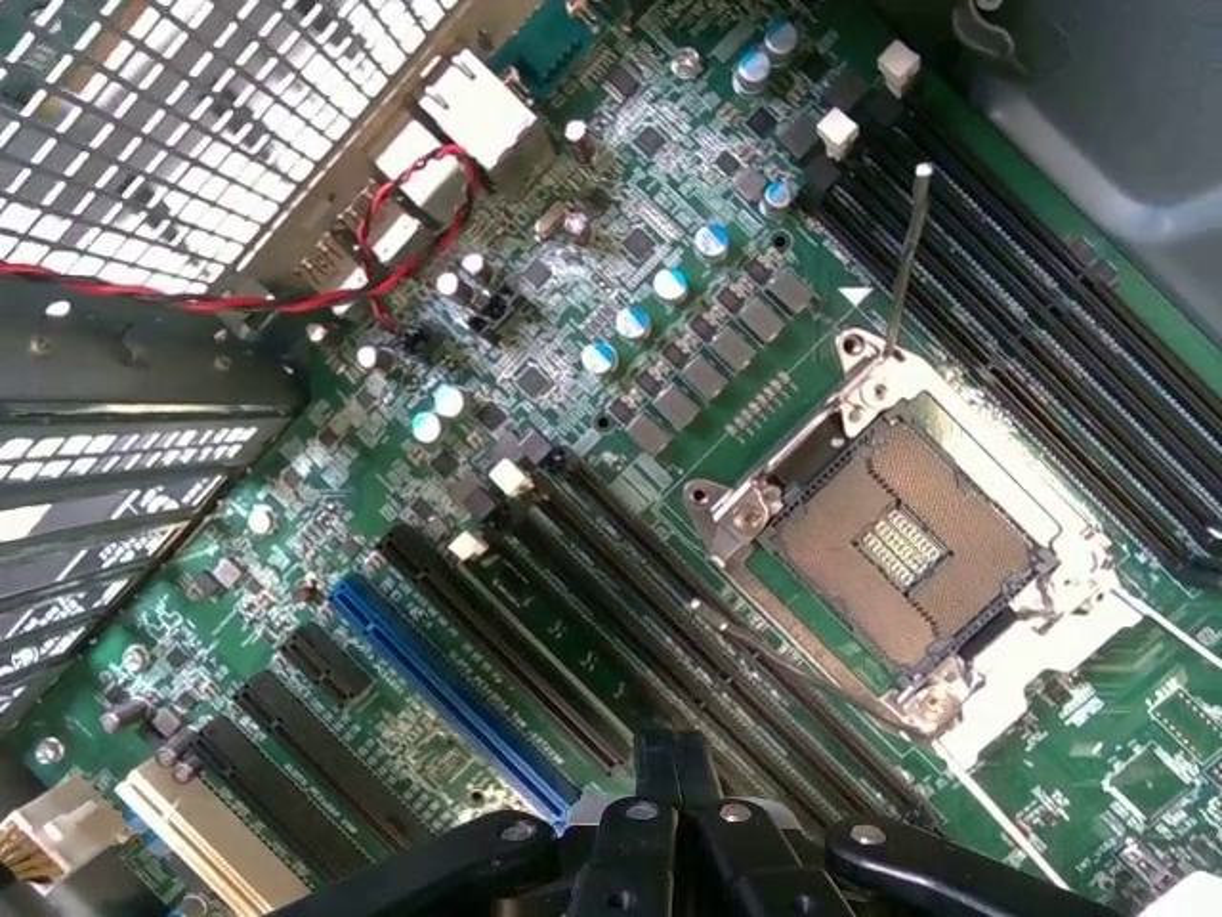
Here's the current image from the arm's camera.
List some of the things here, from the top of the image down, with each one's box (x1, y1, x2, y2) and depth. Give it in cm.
green computer motherboard: [15, 0, 1222, 909], 20.2 cm
cylindrical capacitor: [762, 19, 800, 67], 18.5 cm
cylindrical capacitor: [731, 48, 773, 97], 18.6 cm
cylindrical capacitor: [563, 120, 596, 164], 18.8 cm
cylindrical capacitor: [758, 178, 796, 216], 18.8 cm
cylindrical capacitor: [693, 224, 729, 262], 19.0 cm
cylindrical capacitor: [460, 252, 495, 287], 19.3 cm
cylindrical capacitor: [653, 267, 689, 306], 19.2 cm
cylindrical capacitor: [435, 271, 477, 306], 19.4 cm
cylindrical capacitor: [615, 306, 651, 342], 19.4 cm
cylindrical capacitor: [580, 340, 619, 376], 19.5 cm
cylindrical capacitor: [411, 411, 443, 445], 20.1 cm
black expansion slot: [380, 525, 632, 772], 20.2 cm
blue PCIe slot: [328, 575, 580, 825], 20.4 cm
black expansion slot: [281, 621, 372, 705], 20.7 cm
black RAM slot: [235, 671, 432, 850], 20.9 cm
cylindrical capacitor: [99, 697, 153, 734], 21.8 cm
black expansion slot: [193, 718, 370, 881], 21.2 cm
white PCI slot: [116, 760, 309, 917], 21.0 cm

